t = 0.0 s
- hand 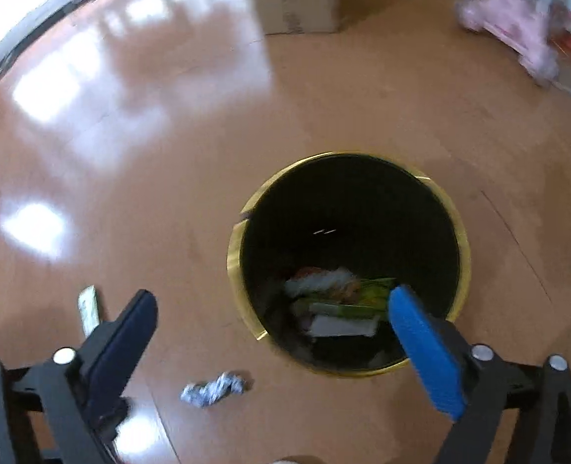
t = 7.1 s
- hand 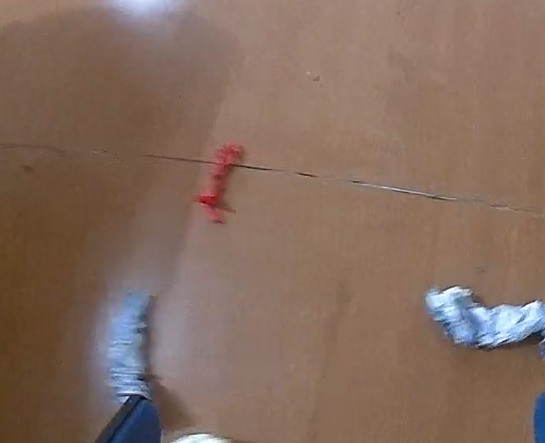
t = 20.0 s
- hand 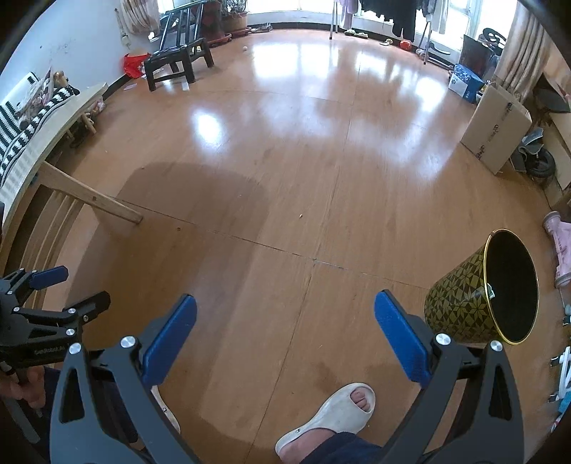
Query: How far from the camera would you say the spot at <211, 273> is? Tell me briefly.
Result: 525 mm.
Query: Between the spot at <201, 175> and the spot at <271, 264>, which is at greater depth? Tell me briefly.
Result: Looks like the spot at <201, 175>.
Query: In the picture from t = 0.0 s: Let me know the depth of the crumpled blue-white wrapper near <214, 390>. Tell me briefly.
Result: Close to 458 mm.
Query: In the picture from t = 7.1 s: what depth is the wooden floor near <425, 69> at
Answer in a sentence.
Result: The wooden floor near <425, 69> sits about 448 mm away.
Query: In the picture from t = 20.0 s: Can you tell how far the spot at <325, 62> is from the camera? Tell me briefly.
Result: About 1172 mm from the camera.
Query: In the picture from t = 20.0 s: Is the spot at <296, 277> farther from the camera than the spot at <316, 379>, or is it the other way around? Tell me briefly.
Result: Farther: the spot at <296, 277>
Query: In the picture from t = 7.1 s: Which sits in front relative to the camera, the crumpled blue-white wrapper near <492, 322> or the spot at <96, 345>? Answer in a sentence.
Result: It's the crumpled blue-white wrapper near <492, 322>.
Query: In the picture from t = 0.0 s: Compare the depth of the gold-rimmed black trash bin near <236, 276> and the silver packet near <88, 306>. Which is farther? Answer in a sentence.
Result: The silver packet is farther.
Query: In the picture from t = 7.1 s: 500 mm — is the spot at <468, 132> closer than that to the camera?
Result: yes
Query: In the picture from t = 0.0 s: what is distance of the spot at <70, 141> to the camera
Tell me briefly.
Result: Estimated at 820 mm.
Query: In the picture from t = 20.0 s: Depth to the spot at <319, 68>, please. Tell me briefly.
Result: Roughly 1111 mm.
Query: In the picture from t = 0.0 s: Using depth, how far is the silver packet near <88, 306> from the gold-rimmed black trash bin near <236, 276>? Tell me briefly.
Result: About 484 mm apart.
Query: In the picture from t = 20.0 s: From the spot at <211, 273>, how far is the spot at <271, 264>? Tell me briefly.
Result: Around 154 mm.
